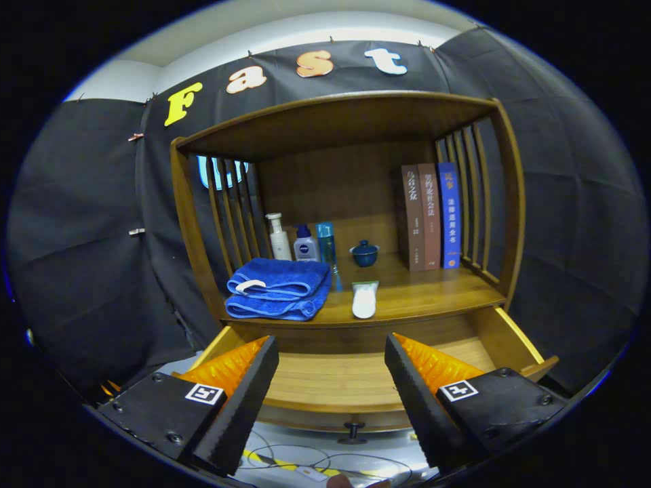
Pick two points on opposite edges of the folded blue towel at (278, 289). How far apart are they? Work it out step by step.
Real size ~ 19.7 cm
Edges: (226, 287), (329, 291)
Apparent size = sqrt((329 - 226)**2 + (291 - 287)**2) = 103 px
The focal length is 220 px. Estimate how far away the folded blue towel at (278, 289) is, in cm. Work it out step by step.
Distance from the camera = focal length * real size / apparent size = 220 * 19.7 / 103 = 42.1 cm
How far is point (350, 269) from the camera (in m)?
0.560
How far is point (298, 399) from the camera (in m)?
0.285
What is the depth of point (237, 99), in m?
0.791
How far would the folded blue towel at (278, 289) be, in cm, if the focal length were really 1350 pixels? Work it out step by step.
Distance from the camera = focal length * real size / apparent size = 1350 * 19.7 / 103 = 258.2 cm
